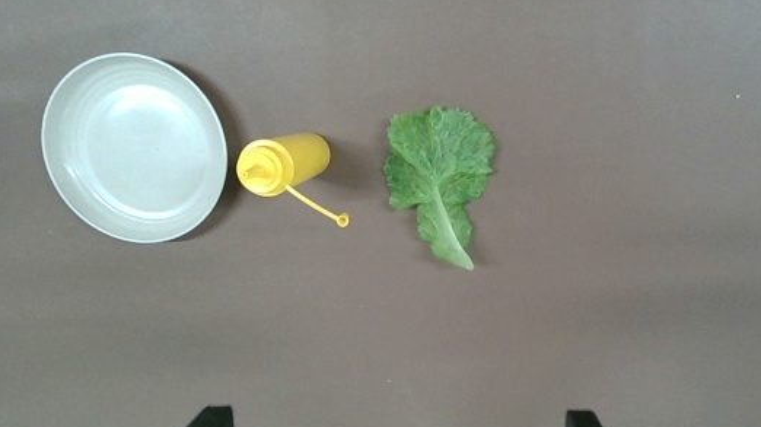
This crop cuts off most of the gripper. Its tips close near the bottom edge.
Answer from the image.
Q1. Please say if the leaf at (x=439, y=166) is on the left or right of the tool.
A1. From what I can see, right.

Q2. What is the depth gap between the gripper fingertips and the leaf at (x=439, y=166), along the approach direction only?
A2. That'd be 42.6 centimetres.

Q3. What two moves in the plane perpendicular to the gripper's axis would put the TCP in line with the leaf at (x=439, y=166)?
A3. The gripper should go 1.2 centimetres right and 6.3 centimetres up.

